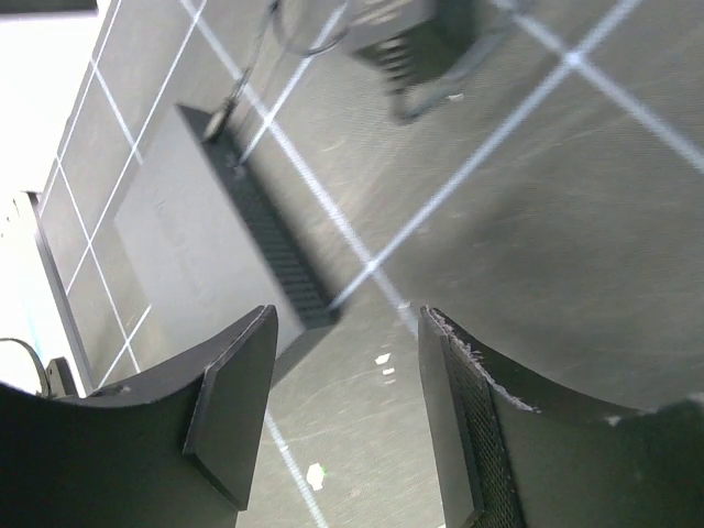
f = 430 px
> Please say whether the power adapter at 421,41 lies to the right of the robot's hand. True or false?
true
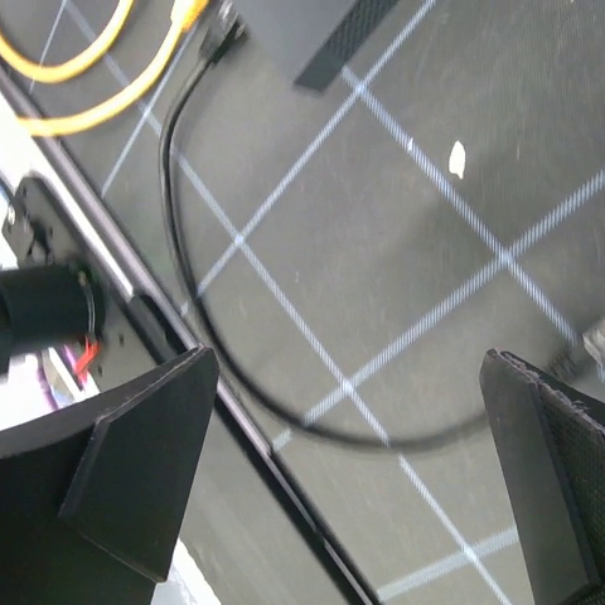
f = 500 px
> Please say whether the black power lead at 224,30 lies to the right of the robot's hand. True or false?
false
